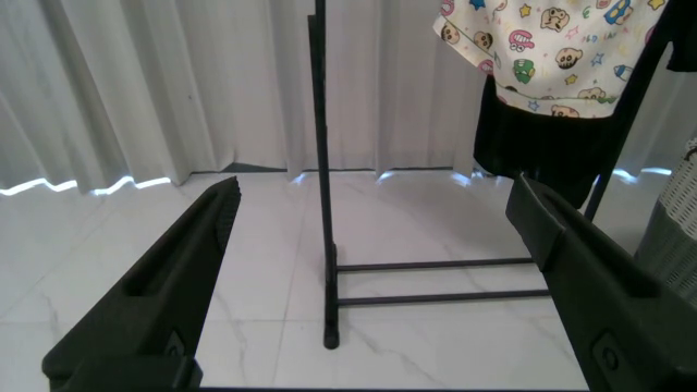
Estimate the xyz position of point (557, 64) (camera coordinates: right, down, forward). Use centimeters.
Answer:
(41.0, -26.0, 68.5)

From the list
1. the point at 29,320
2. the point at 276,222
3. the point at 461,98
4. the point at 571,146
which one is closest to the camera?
the point at 571,146

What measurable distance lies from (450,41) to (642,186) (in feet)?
4.417

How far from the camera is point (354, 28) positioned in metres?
1.407

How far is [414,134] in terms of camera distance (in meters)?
1.673

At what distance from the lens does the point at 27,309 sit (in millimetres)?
1027

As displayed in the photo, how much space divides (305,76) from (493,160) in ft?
2.948

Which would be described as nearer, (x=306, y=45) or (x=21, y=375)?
(x=21, y=375)

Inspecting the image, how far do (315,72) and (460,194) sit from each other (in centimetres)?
103.2

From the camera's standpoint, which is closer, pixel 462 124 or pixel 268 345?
pixel 268 345

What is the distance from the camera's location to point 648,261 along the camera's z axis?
0.867 m

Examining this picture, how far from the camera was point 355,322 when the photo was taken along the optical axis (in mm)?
972

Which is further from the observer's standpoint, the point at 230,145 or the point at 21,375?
the point at 230,145

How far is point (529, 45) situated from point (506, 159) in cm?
30.8

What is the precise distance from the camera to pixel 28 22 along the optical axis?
1.277 metres

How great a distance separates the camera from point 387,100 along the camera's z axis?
156.0cm

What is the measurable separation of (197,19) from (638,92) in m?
1.453

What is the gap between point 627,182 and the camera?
1.631 meters

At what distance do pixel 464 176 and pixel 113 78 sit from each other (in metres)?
1.594

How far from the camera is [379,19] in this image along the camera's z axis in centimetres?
136.6

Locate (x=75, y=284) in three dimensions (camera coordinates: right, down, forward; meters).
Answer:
(-0.863, 0.278, 1.110)

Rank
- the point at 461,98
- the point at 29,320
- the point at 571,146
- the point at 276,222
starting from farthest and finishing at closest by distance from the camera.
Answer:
the point at 461,98 → the point at 276,222 → the point at 29,320 → the point at 571,146

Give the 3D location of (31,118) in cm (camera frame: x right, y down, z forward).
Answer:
(-135.7, -34.1, 149.6)
